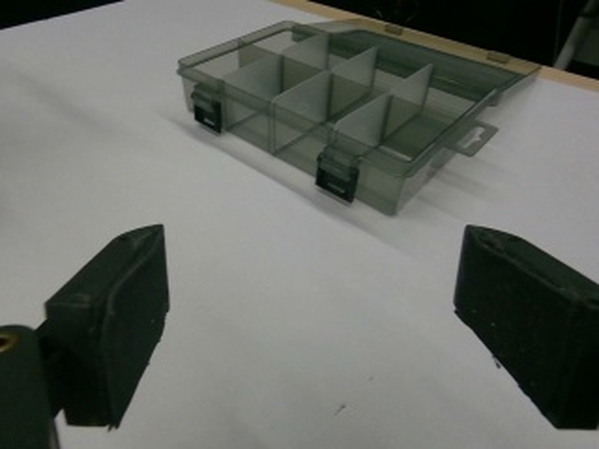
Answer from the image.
Tell me how far into the scene the spot at pixel <143, 414> sits, measured from the camera. Use a full sentence.
Answer:
Seen from the camera, the spot at pixel <143, 414> lies at a depth of 15.8 centimetres.
Looking at this photo, what's the depth of the spot at pixel <528, 158>? Use a full sentence.
Answer:
From the lens, the spot at pixel <528, 158> is about 30.1 centimetres away.
From this vantage point, how far off is the spot at pixel <189, 30>? Use a full sentence.
Answer:
The distance between the lens and the spot at pixel <189, 30> is 45.7 centimetres.
The spot at pixel <360, 57> closer than 70 centimetres to the lens?
Answer:
Yes.
Looking at this photo, is the spot at pixel <448, 188> or the spot at pixel <163, 75> farther from where the picture was taken? Use a full sentence.
Answer:
In this photo, of the spot at pixel <448, 188> and the spot at pixel <163, 75>, the more distant one is the spot at pixel <163, 75>.
Could you check if the spot at pixel <534, 195> is closer to the camera than 70 centimetres?
Answer:
Yes.
How much distance lies between the spot at pixel <189, 30> and the spot at pixel <528, 158>, point to point? Use a full sentence.
Answer:
The actual distance between the spot at pixel <189, 30> and the spot at pixel <528, 158> is close to 37.2 centimetres.
